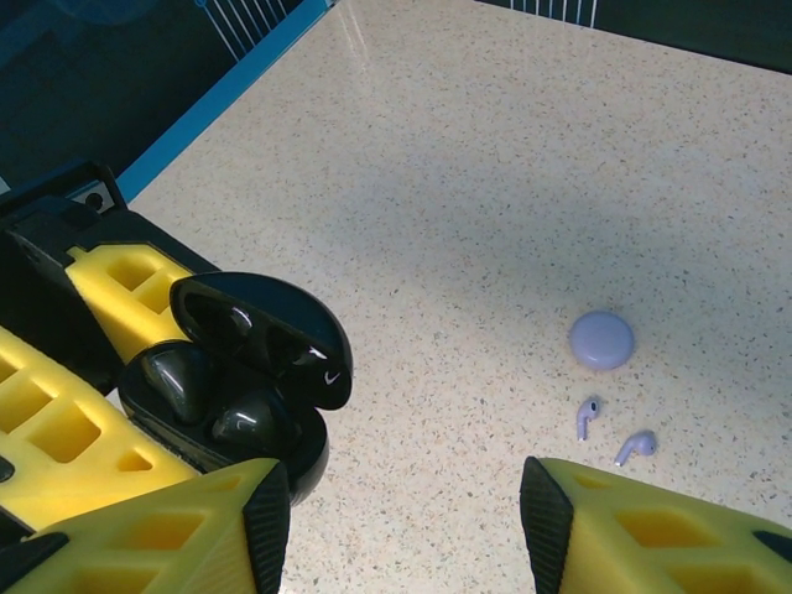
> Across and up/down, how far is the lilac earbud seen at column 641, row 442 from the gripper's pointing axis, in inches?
Move 6.9 inches right and 6.9 inches down.
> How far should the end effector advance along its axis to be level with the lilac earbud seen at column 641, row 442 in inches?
Close to 8.0 inches.
